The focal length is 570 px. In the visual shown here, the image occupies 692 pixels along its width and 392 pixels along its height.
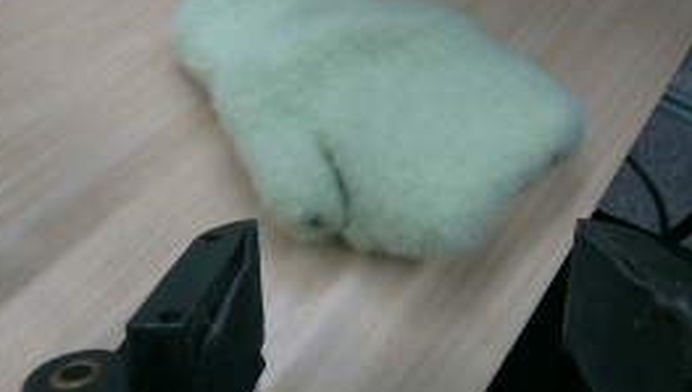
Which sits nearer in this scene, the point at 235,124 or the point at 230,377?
the point at 230,377

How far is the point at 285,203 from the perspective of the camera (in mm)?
136

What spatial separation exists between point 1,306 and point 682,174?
3.719ft

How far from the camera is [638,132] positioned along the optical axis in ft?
0.584

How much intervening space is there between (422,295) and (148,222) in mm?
71

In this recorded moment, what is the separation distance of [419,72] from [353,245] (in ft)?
0.160

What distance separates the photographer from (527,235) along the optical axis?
0.151 metres

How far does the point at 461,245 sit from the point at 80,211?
0.312 ft

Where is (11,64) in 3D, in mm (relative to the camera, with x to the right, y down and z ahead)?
(-99, -39, 175)

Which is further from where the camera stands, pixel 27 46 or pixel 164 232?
pixel 27 46

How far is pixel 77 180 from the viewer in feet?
0.499

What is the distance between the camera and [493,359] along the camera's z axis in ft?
0.424

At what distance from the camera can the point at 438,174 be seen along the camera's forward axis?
134mm

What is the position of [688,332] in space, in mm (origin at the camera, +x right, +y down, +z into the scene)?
(40, 16, 64)

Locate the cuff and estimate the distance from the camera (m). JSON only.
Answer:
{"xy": [472, 153], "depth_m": 0.138}

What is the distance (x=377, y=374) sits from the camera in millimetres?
126

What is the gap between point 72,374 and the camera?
6.6 cm
